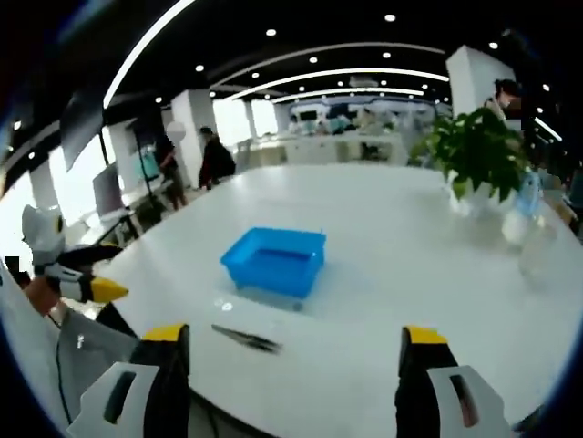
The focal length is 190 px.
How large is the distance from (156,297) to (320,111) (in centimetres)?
568.8

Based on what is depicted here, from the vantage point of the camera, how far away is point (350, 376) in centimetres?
18.5

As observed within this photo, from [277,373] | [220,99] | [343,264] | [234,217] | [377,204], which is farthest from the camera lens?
[220,99]

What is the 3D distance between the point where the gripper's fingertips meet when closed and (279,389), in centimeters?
14.7

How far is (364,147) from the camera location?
429.4 centimetres

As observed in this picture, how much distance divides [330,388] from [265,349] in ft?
0.350

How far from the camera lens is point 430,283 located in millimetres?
280

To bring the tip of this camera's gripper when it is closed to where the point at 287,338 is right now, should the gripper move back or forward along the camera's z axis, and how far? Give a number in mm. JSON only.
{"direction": "forward", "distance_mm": 124}

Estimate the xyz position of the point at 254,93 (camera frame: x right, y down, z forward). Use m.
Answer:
(-1.128, -3.982, 4.436)

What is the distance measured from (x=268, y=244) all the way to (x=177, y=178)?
2408mm

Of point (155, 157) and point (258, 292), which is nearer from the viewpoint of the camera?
point (258, 292)

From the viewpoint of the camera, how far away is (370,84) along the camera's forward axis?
367.7 centimetres

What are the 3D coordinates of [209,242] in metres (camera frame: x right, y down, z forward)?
(-0.240, 0.028, 0.511)

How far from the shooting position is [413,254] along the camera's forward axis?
0.355 m

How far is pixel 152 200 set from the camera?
1.618 m

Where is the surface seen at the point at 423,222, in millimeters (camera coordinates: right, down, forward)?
(356, -28, 447)

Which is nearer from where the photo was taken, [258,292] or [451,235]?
[258,292]

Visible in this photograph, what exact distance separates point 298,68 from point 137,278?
16.162 feet

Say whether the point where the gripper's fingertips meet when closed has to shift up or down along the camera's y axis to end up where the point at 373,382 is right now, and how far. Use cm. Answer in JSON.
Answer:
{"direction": "down", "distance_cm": 12.4}

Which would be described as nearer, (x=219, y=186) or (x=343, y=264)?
(x=343, y=264)

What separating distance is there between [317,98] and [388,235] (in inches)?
225.73

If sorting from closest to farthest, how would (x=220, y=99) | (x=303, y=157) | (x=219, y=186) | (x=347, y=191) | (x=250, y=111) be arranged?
(x=347, y=191) → (x=219, y=186) → (x=303, y=157) → (x=220, y=99) → (x=250, y=111)

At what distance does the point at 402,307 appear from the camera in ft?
0.845

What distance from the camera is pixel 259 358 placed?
0.225 metres

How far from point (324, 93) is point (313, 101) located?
1.385ft

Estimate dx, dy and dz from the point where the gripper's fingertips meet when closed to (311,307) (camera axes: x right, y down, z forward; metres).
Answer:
(0.025, 0.059, 0.166)

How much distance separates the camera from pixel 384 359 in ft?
0.632
